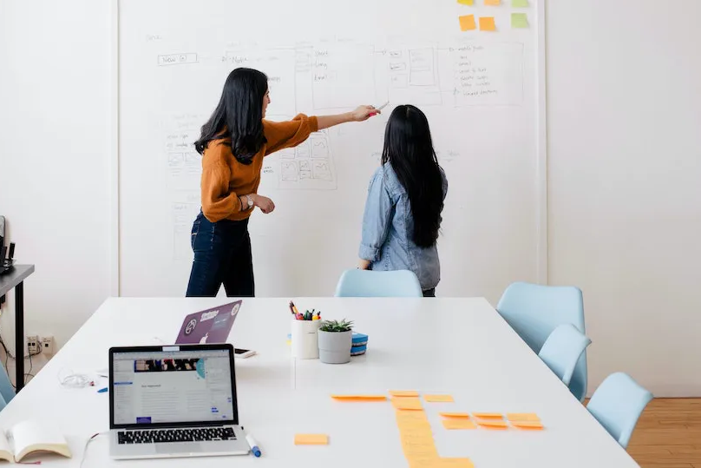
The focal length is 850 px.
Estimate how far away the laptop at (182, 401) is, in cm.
206.2
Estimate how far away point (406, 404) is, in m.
2.184
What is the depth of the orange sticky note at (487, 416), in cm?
210.5
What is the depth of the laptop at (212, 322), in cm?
246.3
